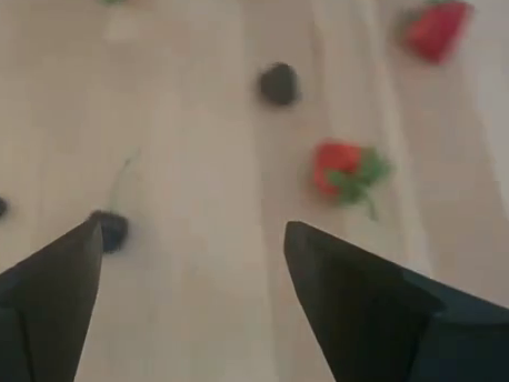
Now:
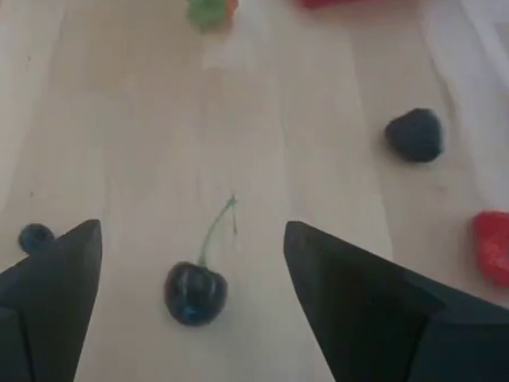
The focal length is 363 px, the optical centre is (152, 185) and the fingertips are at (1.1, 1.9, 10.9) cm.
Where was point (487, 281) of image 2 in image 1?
[320, 195]
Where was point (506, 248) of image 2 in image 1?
[338, 170]
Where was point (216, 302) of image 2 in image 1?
[121, 235]
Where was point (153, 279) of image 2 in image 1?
[75, 221]
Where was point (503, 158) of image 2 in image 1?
[351, 92]
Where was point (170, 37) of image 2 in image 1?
[81, 13]
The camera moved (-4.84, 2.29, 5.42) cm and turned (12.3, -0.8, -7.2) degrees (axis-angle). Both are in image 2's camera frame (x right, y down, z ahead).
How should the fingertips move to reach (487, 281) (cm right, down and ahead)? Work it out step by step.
Same point in image 1: (320, 195)
Lens distortion: small
Corrected for the turn = (320, 195) rotated by (-12.3, 0.8, 7.2) degrees = (325, 297)
Disparity in x = 325 - 487 = -162 px
Pixels from centre = 325 - 152 = 173 px
Depth = (focal length * move right - pixels from centre * move ahead) / disparity = (363 * (-4.84) - 173 * 5.42) / (-162) = (-1756.92 - 937.66) / (-162) = -2694.58 / (-162) = 16.6 cm
Right of the camera: about 15.5 cm
Down from the camera: about 4.5 cm
From the fingertips = (right, down, depth) - fingertips = (15.5, 4.5, 16.6) - (1.1, 1.9, 10.9) = (14.4, 2.6, 5.7) cm
Between the fingers? no
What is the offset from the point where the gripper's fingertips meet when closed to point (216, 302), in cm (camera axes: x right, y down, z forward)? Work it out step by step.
Same point in image 1: (121, 235)
Lens distortion: small
Corrected for the turn = (121, 235) rotated by (-12.3, 0.8, 7.2) degrees = (113, 313)
Disparity in x = 113 - 216 = -103 px
Pixels from centre = 113 - 152 = -39 px
Depth = (focal length * move right - pixels from centre * move ahead) / disparity = (363 * (-4.84) - (-39) * 5.42) / (-103) = (-1756.92 - (-211.38)) / (-103) = -1545.54 / (-103) = 15.0 cm
Right of the camera = (x - centre x) * depth / focal length = (216 - 152) * 15.0 / 363 = 2.6 cm
Down from the camera = (y - centre y) * depth / focal length = (302 - 185) * 15.0 / 363 = 4.8 cm
From the fingertips = (right, down, depth) - fingertips = (2.6, 4.8, 15.0) - (1.1, 1.9, 10.9) = (1.5, 2.9, 4.1) cm
Between the fingers? no
